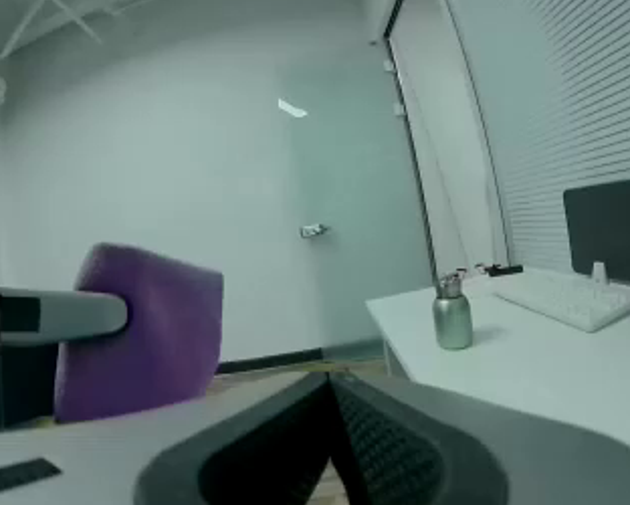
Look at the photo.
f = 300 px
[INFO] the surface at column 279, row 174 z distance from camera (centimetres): 221
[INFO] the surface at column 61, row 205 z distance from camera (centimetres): 229
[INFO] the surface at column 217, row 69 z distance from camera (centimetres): 217
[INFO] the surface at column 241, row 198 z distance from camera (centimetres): 224
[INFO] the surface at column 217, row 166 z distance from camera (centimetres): 223
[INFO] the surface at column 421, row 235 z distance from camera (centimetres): 213
